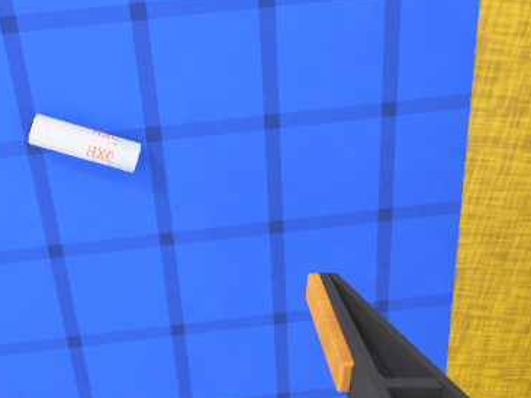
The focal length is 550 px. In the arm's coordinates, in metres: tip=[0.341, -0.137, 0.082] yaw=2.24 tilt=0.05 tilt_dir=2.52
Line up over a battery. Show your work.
Battery: at (84, 143)
Where the gripper would land: (147, 82)
Offset right in the picture ≈ -0.029 m
Offset up in the picture ≈ -0.025 m
Picture right, in the arm's axes = (cos(yaw), sin(yaw)) = (cos(2.24), sin(2.24)) = (-0.620, 0.784)
Picture up, in the arm's axes = (-sin(yaw), cos(yaw)) = (-0.784, -0.620)
Move = offset right × picture right + offset up × picture up = -0.029 × (-0.620, 0.784) + (-0.025) × (-0.784, -0.620) = (0.038, -0.007) m
Goal = tip + move = (0.341, -0.137) + (0.038, -0.007) = (0.379, -0.144) m
Length of the move = √(0.038² + (-0.007)²) = 0.039 m
Lined up before moving (within 0.02 m)? 0.039 ≥ 0.02, so no
